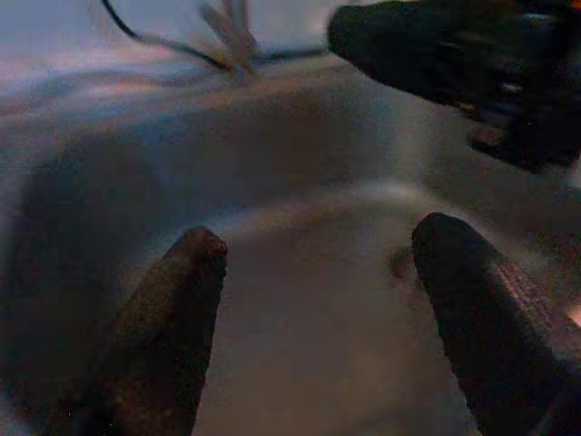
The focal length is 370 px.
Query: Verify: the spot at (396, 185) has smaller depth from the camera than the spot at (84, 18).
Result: No.
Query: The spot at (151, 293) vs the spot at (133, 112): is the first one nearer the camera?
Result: Yes.
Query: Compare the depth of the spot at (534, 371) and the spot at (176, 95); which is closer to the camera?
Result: The spot at (534, 371).
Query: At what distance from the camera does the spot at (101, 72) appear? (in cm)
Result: Roughly 38.1 centimeters.
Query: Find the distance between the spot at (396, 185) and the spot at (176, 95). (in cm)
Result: Roughly 28.8 centimeters.
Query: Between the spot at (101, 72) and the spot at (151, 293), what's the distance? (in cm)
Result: Roughly 39.2 centimeters.
